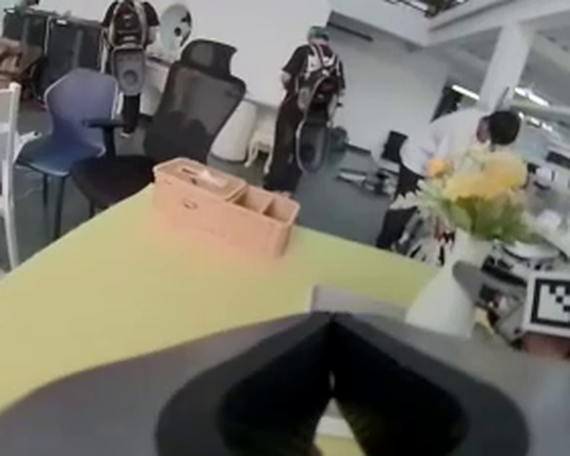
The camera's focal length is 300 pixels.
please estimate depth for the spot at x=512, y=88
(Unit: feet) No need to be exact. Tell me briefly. Somewhere near 7 ft.
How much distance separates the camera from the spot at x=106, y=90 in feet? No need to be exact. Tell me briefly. About 5 ft.
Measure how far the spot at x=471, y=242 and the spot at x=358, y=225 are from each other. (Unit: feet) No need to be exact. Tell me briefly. Close to 8 ft.
